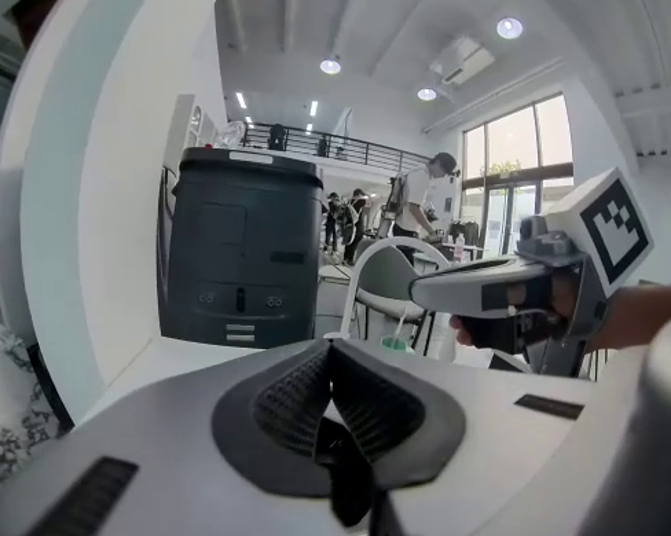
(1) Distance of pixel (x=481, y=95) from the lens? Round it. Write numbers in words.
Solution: Three hundred forty-nine centimetres.
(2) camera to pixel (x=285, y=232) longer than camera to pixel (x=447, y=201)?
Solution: No.
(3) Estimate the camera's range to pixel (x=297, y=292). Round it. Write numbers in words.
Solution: Seventy-three centimetres.
